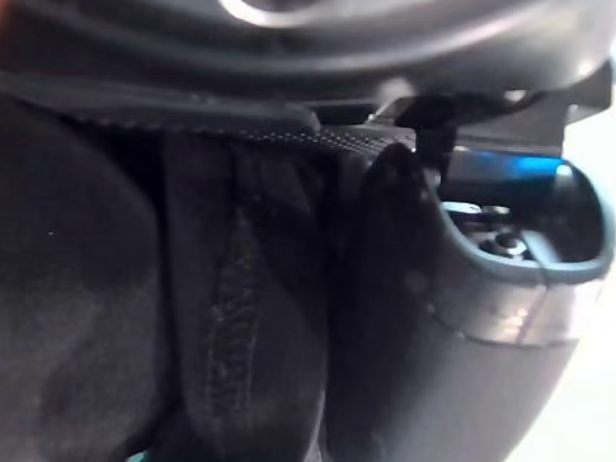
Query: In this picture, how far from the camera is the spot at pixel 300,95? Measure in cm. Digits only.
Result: 6
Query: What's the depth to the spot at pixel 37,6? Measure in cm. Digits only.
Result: 5
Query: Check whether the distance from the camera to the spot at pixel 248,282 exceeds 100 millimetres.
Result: No
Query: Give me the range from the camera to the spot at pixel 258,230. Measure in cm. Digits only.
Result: 7
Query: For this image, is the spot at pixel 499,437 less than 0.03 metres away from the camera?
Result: No
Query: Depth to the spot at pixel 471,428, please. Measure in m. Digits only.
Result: 0.07
